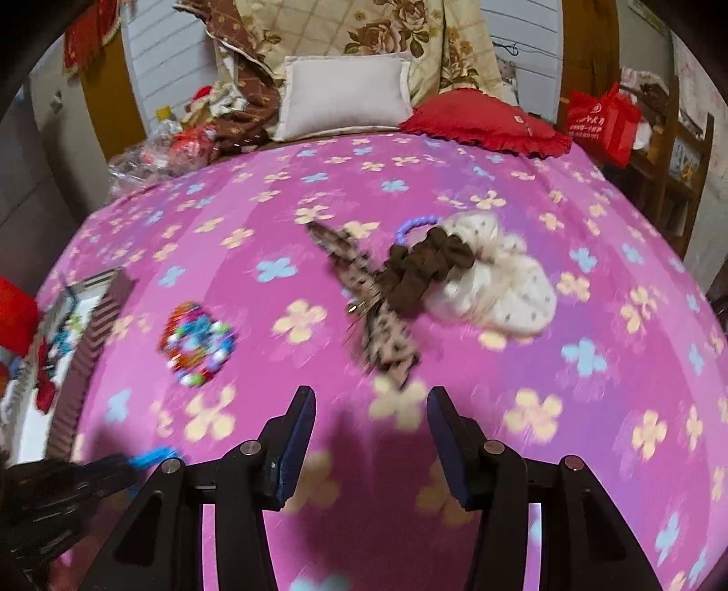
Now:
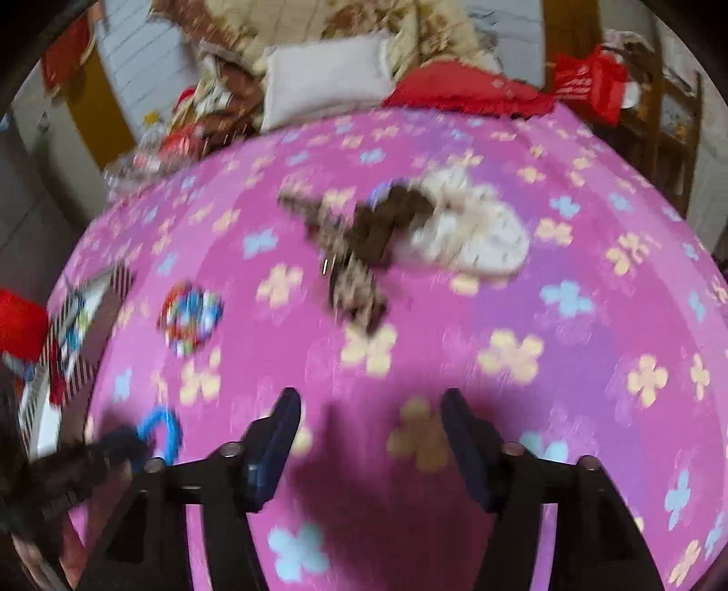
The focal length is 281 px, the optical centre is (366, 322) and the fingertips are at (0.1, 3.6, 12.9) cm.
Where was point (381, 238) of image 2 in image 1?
[417, 289]
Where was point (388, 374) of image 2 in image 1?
[417, 428]
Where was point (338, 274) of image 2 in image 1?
[368, 321]
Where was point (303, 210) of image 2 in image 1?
[331, 244]
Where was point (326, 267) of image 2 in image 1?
[353, 310]
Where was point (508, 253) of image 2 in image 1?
[537, 312]
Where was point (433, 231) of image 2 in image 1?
[469, 285]
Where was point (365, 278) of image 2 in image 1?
[401, 332]
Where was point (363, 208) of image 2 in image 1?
[398, 254]
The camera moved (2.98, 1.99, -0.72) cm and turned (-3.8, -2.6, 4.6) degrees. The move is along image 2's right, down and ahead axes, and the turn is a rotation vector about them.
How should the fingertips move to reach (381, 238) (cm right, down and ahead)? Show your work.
Same point in image 1: (417, 289)
Lens distortion: small
Corrected for the turn = (417, 289) rotated by (3.8, 2.6, -4.6) degrees = (427, 265)
Parallax in x = 427 - 381 = 46 px
Pixels from centre = 427 - 366 = 61 px
Depth = (focal length · move right - pixels from centre · move ahead) / parallax = (281 · 2.98 - 61 · (-0.72)) / 46 = (837.38 - (-43.92)) / 46 = 881.3 / 46 = 19.2 cm
Right of the camera ≈ 1.0 cm
Down from the camera ≈ -5.9 cm
From the fingertips = (right, down, depth) - fingertips = (1.0, -5.9, 19.2) - (0.1, 3.6, 12.9) = (0.9, -9.5, 6.3) cm
Would closing now pinch that exact spot? no
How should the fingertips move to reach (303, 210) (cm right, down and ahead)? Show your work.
Same point in image 1: (331, 244)
Lens distortion: too large to triangulate
Depth ≈ 20.9 cm
Right of the camera ≈ -5.1 cm
Down from the camera ≈ -9.0 cm
From the fingertips = (right, down, depth) - fingertips = (-5.1, -9.0, 20.9) - (0.1, 3.6, 12.9) = (-5.2, -12.6, 8.0) cm
Would closing now pinch that exact spot? no
